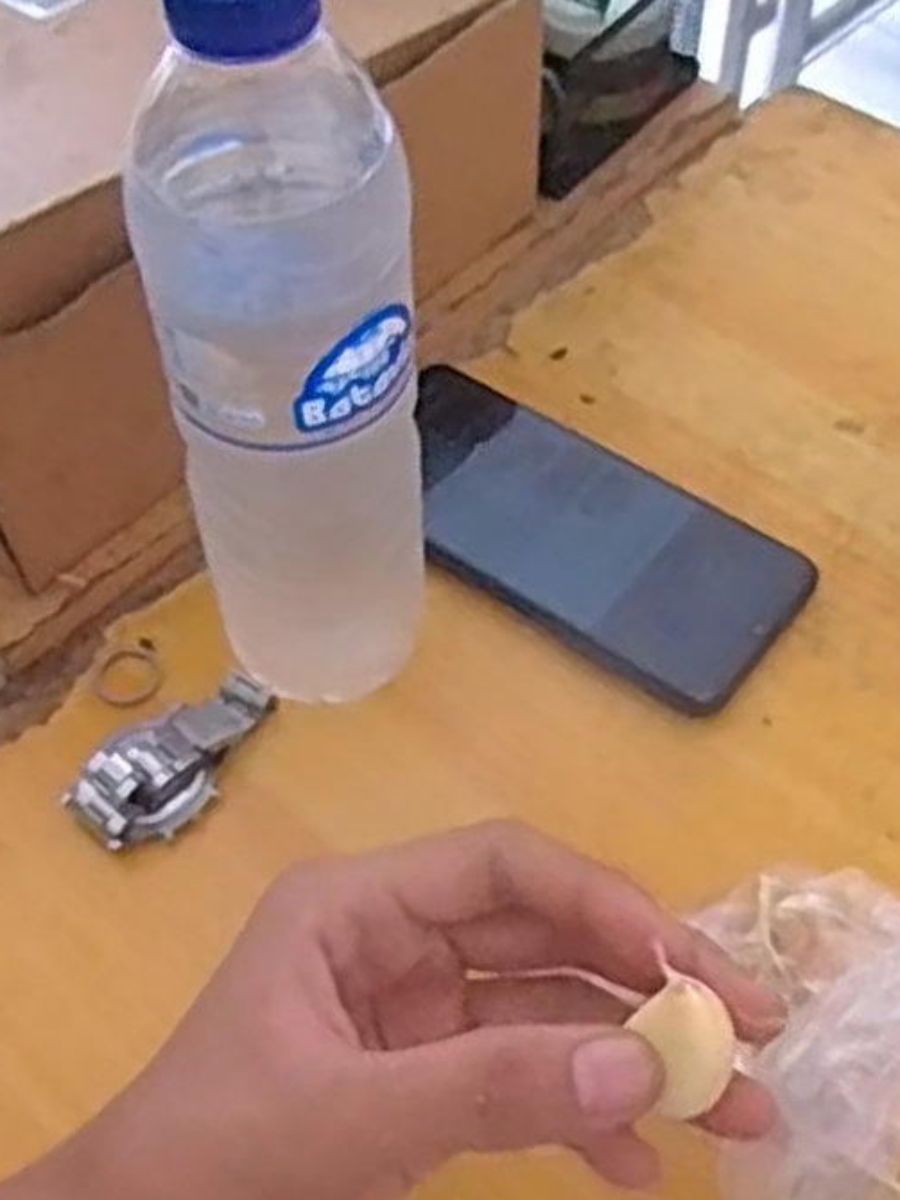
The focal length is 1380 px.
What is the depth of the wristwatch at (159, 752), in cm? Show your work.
Edge pixels: (92, 838), (252, 680)
Physical size parallel to the image plane ≈ 6.9 cm
Size in the image = √((252 − 92)² + (838 − 680)²) = 225 px
Depth = focal length × physical size ÷ size in the image = 1380 × 6.9 ÷ 225 = 42.3 cm
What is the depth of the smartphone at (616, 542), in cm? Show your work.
Edge pixels: (416, 406), (798, 616)
Physical size parallel to the image plane ≈ 14.6 cm
Size in the image = √((798 − 416)² + (616 − 406)²) = 436 px
Depth = focal length × physical size ÷ size in the image = 1380 × 14.6 ÷ 436 = 46.2 cm
